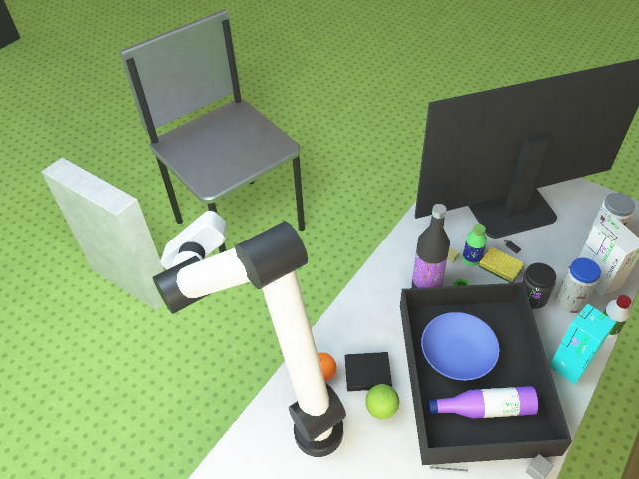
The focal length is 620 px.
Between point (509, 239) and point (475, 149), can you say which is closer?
point (475, 149)

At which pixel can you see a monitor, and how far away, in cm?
(526, 143), 151.4 cm

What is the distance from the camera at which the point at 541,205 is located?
1.732 m

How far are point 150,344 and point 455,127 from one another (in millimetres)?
1475

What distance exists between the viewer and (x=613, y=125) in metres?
1.584

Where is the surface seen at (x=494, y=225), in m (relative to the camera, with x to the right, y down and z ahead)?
(0.488, -0.040, 1.689)

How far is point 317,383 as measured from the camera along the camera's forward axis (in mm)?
1165

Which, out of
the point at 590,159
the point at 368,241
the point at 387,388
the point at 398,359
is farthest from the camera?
the point at 368,241

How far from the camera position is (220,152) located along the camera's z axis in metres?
2.338

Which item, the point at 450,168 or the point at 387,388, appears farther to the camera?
the point at 450,168

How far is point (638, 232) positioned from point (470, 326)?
609mm

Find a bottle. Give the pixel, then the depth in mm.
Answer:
[474, 245], 1550 mm

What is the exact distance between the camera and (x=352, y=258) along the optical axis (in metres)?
2.572

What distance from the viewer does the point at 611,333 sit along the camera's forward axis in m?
1.439

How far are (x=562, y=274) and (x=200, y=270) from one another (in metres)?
0.974

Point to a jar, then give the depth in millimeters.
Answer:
(578, 285), 1419 millimeters

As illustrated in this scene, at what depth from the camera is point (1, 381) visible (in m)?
2.267

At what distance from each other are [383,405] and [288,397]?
0.225 metres

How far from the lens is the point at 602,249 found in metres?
1.466

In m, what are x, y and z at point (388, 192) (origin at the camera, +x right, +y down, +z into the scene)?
(0.319, -0.218, 2.818)
